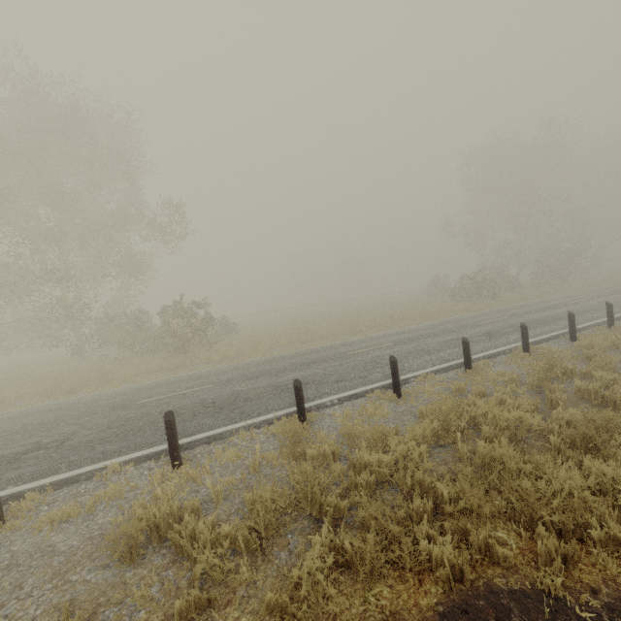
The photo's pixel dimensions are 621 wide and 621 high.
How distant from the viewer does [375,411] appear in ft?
22.7

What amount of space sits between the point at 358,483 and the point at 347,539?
111cm

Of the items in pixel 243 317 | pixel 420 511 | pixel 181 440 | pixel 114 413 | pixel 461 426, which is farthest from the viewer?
pixel 243 317

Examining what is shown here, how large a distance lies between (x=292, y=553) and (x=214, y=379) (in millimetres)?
8046

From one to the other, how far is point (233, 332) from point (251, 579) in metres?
22.3

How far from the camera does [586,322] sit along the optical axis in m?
12.8

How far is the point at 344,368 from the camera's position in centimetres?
1030

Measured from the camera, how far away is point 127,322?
61.7 ft

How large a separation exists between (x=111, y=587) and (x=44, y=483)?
3351 mm

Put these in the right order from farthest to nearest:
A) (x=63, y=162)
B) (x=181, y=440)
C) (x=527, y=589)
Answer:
(x=63, y=162), (x=181, y=440), (x=527, y=589)

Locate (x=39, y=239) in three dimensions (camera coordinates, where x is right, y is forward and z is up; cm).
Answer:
(-1361, 1558, 358)

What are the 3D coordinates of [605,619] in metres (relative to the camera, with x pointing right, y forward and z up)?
(2.54, 2.67, -2.66)

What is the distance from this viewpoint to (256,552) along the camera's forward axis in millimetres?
3656

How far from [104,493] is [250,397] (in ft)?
12.9

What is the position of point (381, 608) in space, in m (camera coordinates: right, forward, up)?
(0.69, 2.99, -2.87)

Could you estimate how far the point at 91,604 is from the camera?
10.6 ft

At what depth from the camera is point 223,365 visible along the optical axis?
14.3 meters

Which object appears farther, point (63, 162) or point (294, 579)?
point (63, 162)

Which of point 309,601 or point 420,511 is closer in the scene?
point 309,601

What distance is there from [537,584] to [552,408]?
420cm

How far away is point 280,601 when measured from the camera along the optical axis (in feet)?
9.63

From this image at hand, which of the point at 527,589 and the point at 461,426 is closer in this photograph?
the point at 527,589

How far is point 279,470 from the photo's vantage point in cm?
525
